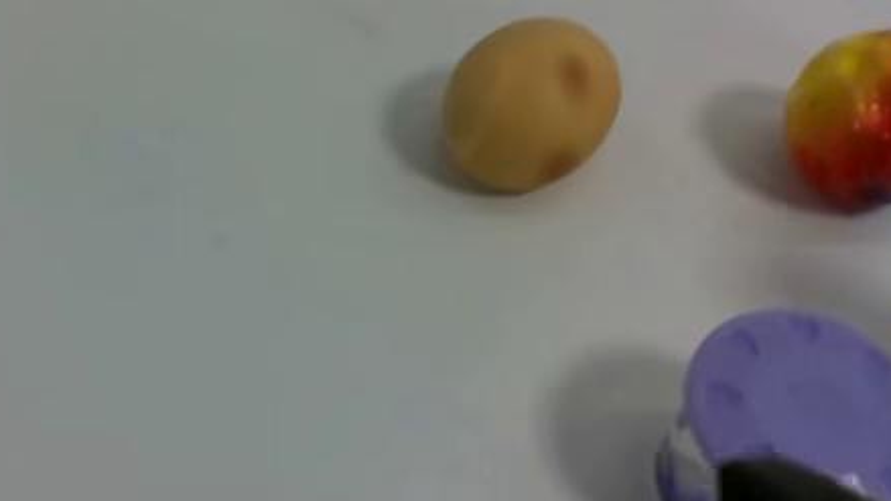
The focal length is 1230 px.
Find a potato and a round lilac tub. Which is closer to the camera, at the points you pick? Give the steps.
Potato: pixel (532, 104), depth ≈ 43.7 cm
Round lilac tub: pixel (796, 396), depth ≈ 33.1 cm
Comparison: 33.1 < 43.7
Closer: round lilac tub
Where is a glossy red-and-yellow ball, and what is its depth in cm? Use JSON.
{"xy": [857, 116], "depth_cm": 43.1}
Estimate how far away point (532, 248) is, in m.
0.47
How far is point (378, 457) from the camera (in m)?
0.40
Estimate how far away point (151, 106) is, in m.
0.50
